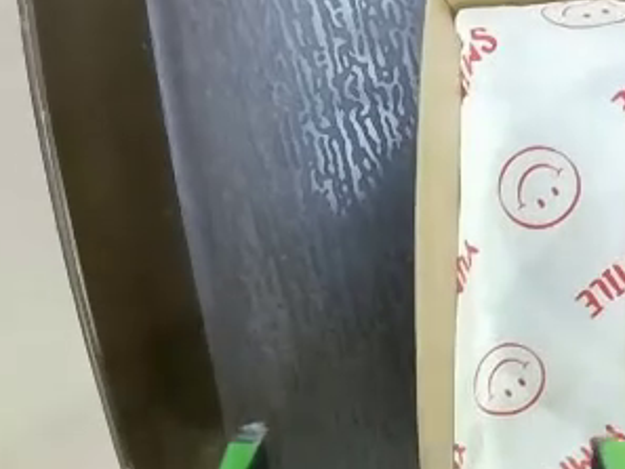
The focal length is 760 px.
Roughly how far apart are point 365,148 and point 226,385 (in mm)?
156

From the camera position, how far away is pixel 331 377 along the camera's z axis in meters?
0.415

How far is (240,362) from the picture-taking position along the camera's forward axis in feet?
1.385

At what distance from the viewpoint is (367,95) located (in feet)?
1.227

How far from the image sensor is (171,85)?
0.388 metres

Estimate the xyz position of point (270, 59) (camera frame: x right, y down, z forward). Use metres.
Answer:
(-0.022, -0.087, 0.377)

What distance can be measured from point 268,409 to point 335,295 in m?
0.080

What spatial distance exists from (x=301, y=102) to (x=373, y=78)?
0.123ft

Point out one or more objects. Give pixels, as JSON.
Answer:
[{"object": "cardboard box", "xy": [556, 263]}]

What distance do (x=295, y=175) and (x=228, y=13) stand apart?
0.294ft

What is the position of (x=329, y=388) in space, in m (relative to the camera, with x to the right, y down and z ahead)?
(0.009, 0.085, 0.417)

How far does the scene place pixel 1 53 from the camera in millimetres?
396

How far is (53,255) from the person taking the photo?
0.421 m

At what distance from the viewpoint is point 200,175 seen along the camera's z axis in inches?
15.69

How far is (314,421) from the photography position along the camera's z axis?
424mm
